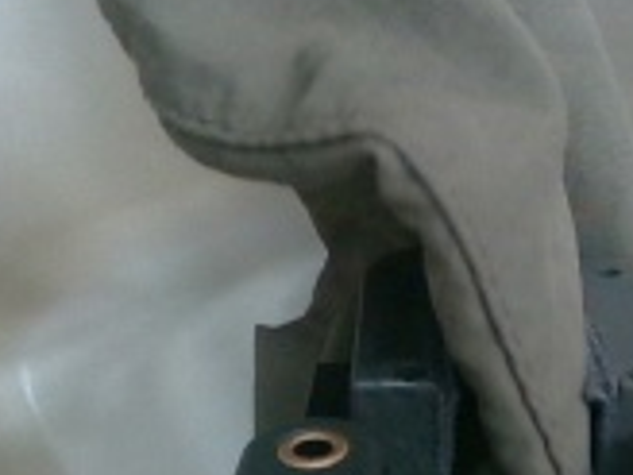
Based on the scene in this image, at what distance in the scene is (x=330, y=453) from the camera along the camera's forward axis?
0.071 m

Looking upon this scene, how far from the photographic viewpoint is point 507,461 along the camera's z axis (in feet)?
0.242

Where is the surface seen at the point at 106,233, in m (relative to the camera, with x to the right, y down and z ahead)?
(-0.043, 0.000, 0.181)

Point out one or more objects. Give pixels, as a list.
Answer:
- cloth [503,195]

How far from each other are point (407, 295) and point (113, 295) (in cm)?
10.2

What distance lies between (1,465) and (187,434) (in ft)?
0.110

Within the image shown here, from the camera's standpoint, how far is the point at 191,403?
169 mm

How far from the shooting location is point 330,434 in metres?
0.073

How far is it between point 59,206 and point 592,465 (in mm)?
134

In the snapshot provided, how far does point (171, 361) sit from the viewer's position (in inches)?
6.81

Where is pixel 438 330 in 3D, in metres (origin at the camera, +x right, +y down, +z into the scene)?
(0.012, 0.009, 0.082)

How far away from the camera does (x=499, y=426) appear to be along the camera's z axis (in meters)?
0.074

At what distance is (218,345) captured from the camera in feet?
0.576

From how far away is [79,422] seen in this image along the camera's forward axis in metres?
0.165

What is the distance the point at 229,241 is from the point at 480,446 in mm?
114
